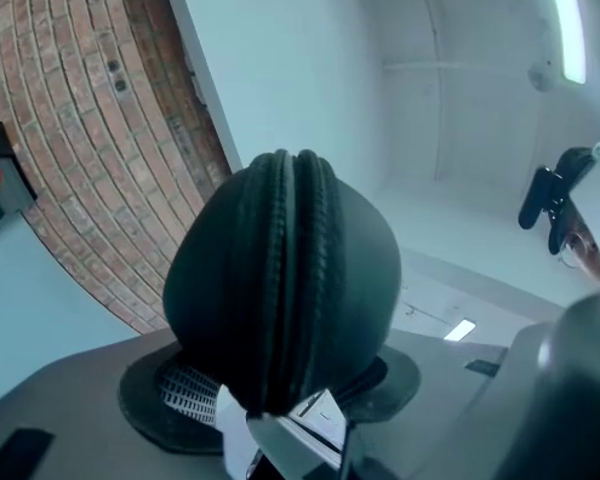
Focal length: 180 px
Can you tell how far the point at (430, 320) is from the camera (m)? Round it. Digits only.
2.7
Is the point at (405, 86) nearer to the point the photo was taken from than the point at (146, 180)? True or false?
False.
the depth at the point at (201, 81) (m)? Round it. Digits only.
0.4
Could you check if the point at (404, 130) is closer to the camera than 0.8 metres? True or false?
False.
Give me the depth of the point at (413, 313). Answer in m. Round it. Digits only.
2.9
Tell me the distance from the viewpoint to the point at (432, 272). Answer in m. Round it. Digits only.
1.2
